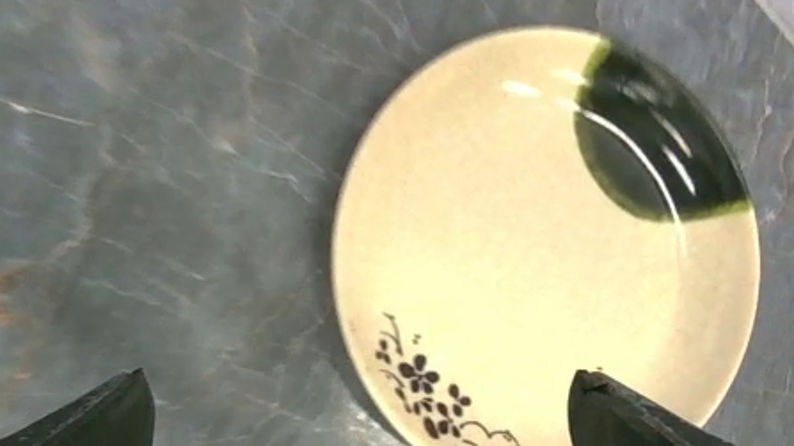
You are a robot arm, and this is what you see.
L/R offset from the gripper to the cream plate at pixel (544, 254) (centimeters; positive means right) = +6.1
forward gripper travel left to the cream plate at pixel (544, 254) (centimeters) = 9.6
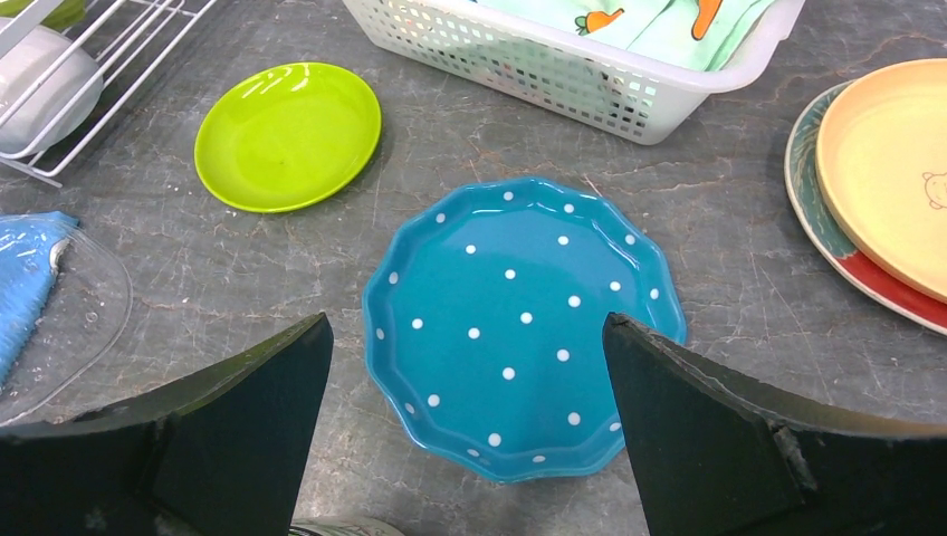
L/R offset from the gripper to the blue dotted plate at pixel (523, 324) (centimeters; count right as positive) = +3.5
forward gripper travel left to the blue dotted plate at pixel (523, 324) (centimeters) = 8.6
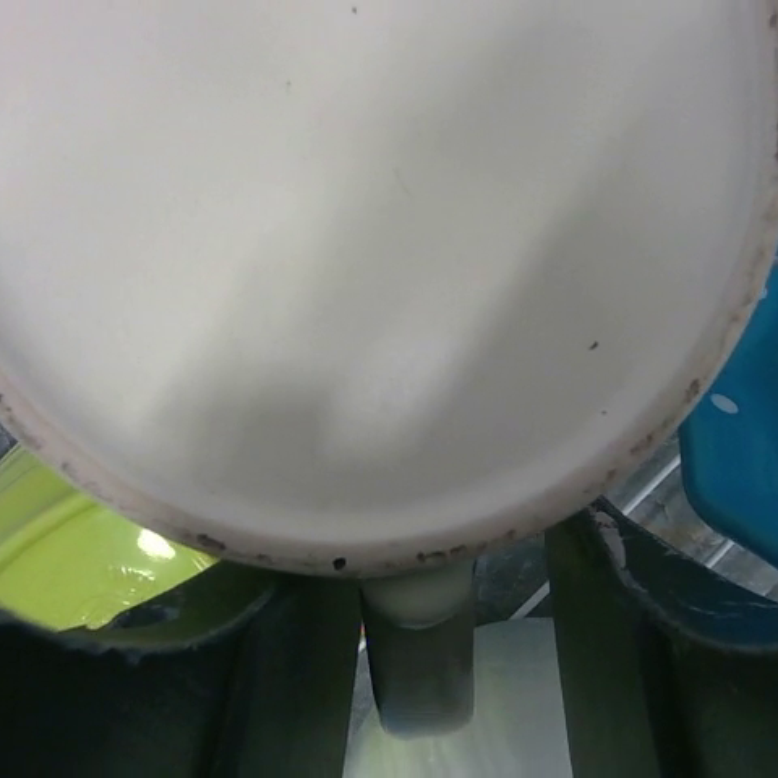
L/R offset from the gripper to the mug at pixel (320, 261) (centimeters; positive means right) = -1.5
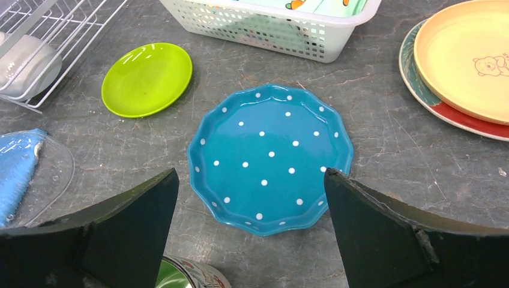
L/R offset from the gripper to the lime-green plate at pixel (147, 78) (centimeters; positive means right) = -17.2
